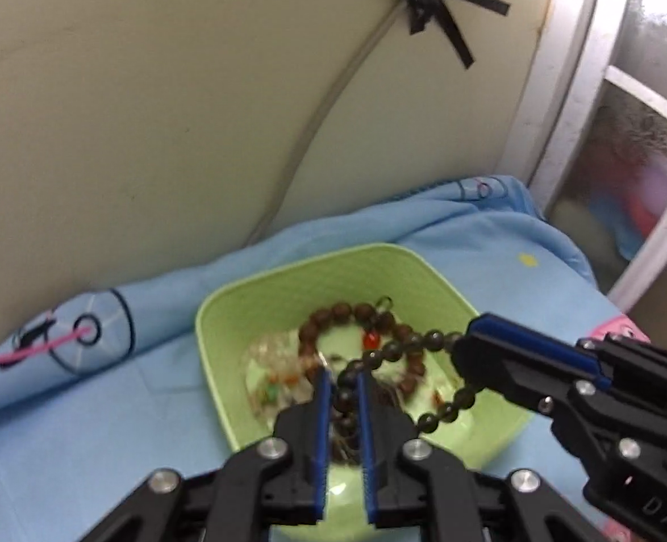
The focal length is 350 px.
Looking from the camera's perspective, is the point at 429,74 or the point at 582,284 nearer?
the point at 429,74

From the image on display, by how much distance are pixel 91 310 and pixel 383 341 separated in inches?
8.56

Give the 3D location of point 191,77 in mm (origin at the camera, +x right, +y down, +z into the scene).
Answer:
(-86, -119, 178)

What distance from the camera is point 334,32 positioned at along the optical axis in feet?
0.693

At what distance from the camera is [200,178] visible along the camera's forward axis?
8.96 inches

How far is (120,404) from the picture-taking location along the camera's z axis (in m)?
0.195

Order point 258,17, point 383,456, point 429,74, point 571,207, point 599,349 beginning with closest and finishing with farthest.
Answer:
point 383,456, point 599,349, point 258,17, point 429,74, point 571,207

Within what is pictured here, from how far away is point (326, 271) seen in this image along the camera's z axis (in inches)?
10.23

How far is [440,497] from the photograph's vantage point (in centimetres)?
5.7

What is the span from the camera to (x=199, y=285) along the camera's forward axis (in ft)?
0.783

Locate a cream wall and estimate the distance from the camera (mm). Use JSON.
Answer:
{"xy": [108, 111], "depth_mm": 157}

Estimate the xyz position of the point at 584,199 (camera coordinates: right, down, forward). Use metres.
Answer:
(0.391, -0.121, 0.441)

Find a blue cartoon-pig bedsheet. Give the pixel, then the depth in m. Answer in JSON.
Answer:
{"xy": [119, 429], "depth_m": 0.184}

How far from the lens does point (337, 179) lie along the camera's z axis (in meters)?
0.309

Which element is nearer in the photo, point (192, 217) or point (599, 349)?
point (599, 349)

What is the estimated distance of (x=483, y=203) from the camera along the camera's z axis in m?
0.390

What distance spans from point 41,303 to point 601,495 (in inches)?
12.32

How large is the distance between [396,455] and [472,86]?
0.389 meters

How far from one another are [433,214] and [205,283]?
238 mm

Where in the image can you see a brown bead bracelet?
[336,319]

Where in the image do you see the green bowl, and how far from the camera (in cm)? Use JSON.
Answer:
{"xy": [221, 350], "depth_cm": 21.6}
